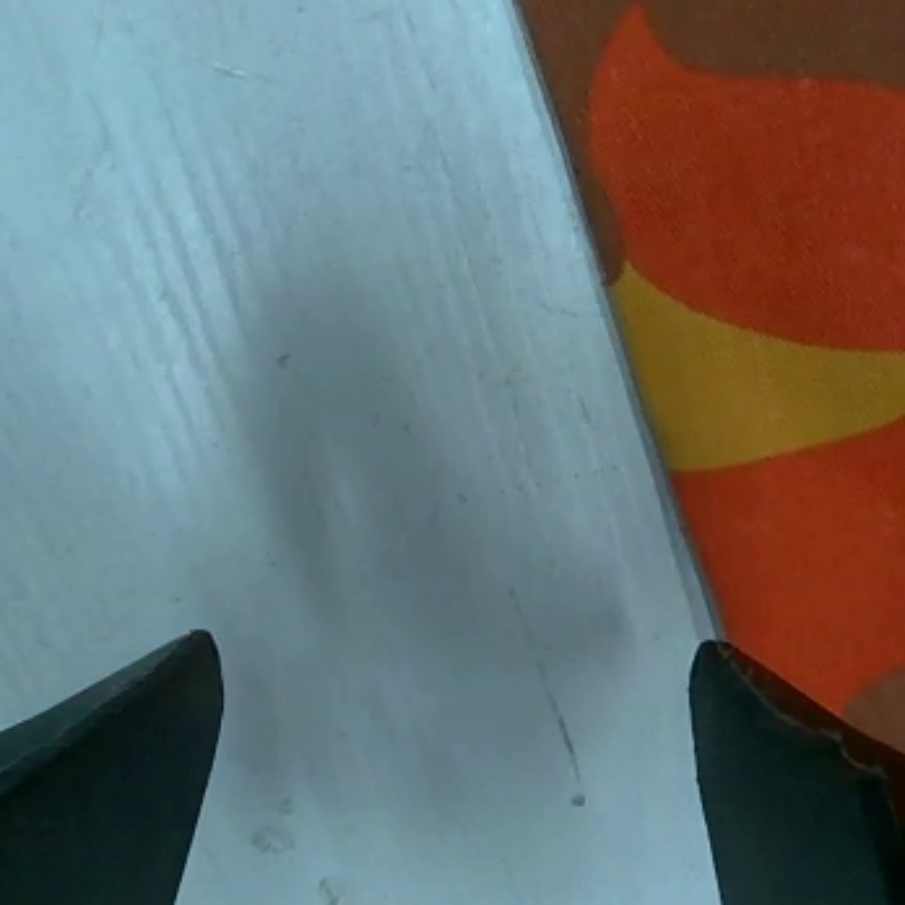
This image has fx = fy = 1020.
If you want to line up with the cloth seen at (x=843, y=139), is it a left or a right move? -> right
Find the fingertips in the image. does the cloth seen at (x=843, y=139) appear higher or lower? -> higher
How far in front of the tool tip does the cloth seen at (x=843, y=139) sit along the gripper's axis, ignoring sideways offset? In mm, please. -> about 51 millimeters
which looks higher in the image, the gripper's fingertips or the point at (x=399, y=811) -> the gripper's fingertips
